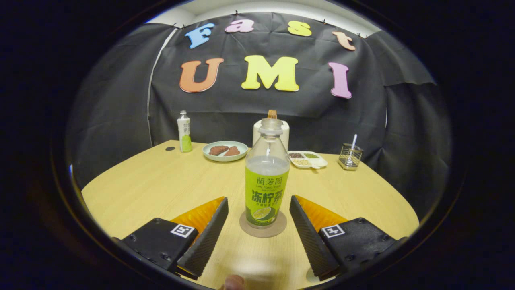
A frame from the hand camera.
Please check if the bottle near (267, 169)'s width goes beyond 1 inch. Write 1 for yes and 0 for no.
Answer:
1
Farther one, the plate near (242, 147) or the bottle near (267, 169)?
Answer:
The plate is the more distant one.
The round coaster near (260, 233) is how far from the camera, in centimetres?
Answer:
17.4 centimetres.
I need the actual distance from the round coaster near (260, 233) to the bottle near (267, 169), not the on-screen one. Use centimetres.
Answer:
That's roughly 14.1 centimetres.
